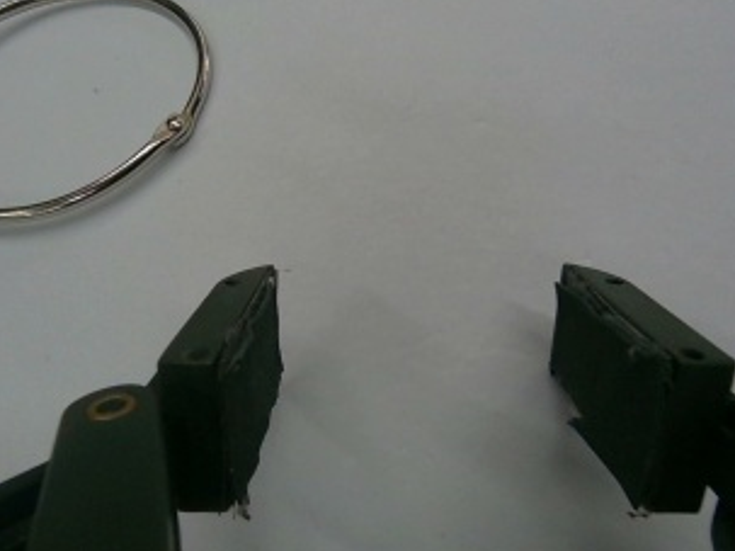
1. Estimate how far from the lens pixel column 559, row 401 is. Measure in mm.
106 millimetres
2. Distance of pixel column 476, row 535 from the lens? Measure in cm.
9.7 centimetres
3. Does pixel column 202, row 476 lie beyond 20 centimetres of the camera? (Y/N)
N
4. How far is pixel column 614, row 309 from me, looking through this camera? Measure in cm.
7.6 centimetres
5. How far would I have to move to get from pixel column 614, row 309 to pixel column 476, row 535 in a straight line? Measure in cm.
5.1 centimetres
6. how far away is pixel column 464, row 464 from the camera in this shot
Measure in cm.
10.3 centimetres
